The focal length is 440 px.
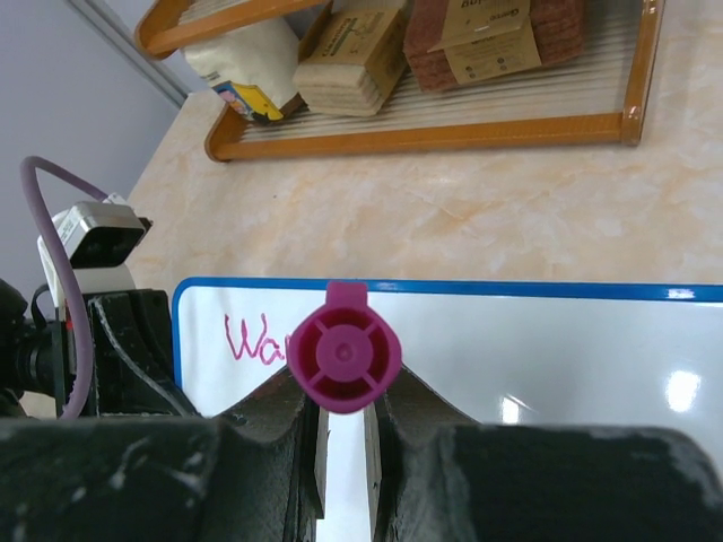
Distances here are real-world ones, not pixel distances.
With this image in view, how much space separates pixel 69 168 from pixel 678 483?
824 millimetres

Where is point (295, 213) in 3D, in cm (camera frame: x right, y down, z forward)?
(-7.2, -6.7, 48.5)

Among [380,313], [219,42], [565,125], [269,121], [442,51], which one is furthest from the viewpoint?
[269,121]

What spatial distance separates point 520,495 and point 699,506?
0.041 feet

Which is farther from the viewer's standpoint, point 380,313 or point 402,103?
point 402,103

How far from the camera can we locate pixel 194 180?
0.626m

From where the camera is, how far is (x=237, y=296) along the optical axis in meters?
0.250

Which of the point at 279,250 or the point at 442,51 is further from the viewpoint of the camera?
the point at 279,250

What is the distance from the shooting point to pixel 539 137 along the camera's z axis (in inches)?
13.82

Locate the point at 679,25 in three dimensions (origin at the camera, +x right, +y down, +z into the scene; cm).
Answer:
(26.4, -20.7, 36.3)

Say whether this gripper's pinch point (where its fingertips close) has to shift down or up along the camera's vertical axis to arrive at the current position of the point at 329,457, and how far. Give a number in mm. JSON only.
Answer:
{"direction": "down", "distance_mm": 74}

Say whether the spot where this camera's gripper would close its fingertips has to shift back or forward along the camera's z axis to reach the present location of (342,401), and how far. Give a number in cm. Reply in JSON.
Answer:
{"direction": "back", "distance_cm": 7.6}

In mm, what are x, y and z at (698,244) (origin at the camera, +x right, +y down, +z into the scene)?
(216, -19, 280)

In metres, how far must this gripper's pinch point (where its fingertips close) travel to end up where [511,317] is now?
0.069

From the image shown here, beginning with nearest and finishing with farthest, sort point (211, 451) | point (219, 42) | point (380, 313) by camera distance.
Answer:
1. point (211, 451)
2. point (380, 313)
3. point (219, 42)

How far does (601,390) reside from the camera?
0.161 m

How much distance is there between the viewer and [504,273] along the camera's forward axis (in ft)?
1.098

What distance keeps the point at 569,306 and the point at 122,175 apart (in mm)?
779

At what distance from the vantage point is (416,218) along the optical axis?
401mm

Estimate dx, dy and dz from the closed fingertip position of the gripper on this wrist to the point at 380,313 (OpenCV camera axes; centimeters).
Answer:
(1.2, -0.2, 5.7)

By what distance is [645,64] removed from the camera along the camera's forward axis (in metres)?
0.314

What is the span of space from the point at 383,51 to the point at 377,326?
43.6cm

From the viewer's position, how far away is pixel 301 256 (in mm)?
450

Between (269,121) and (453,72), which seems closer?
(453,72)

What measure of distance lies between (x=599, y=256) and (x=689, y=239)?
0.175ft

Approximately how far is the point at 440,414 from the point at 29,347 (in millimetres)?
330

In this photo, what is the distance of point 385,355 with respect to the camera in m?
0.076
